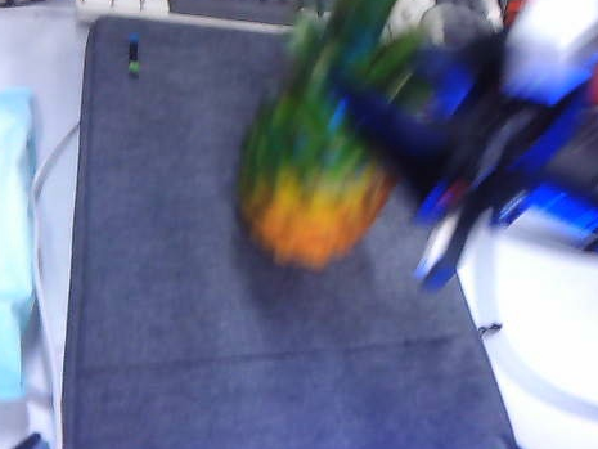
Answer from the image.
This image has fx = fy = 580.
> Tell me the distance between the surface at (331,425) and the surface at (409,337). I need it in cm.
Around 8.7 centimetres, point to point.
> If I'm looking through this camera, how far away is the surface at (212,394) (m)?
Around 0.354 metres.
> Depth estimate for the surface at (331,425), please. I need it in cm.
36.2 centimetres, roughly.
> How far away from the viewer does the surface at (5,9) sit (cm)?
It's 51.5 centimetres away.
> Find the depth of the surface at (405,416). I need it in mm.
Depth: 377 millimetres.
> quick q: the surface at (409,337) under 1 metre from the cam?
yep
